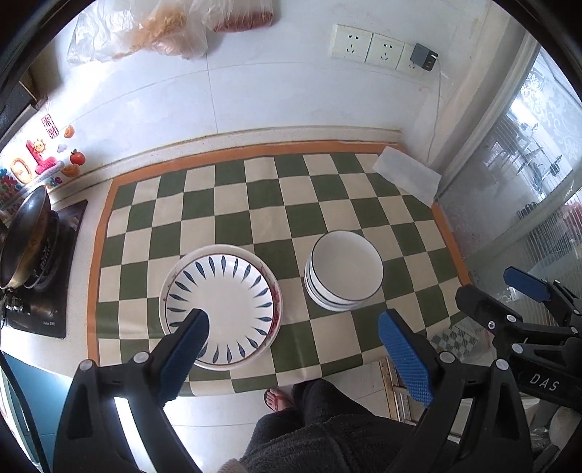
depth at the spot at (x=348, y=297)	29 cm
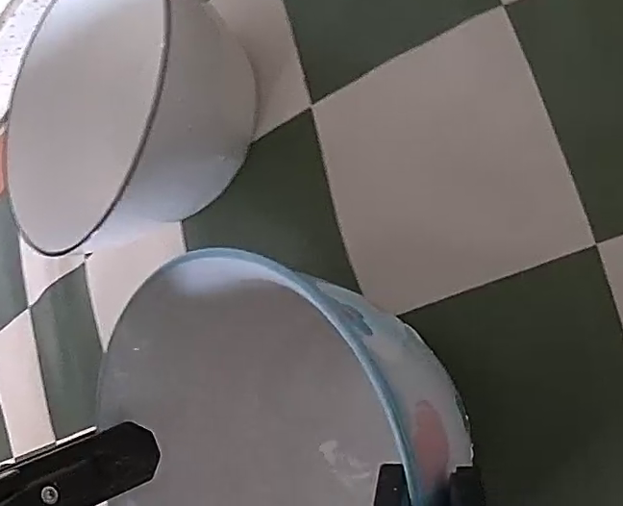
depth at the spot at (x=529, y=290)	16 cm
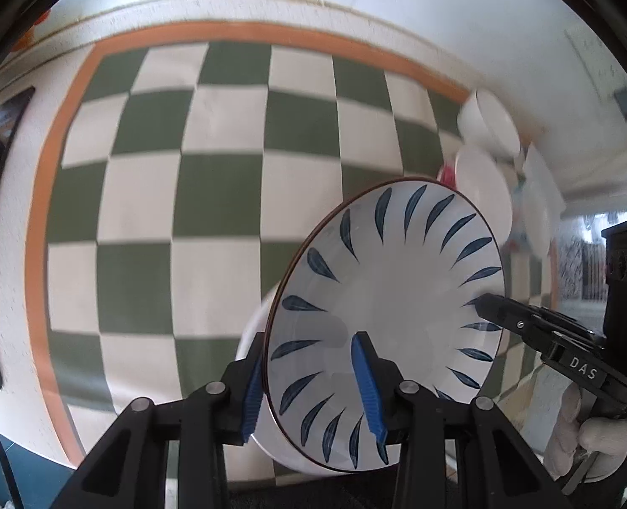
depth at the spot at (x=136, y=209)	18 cm
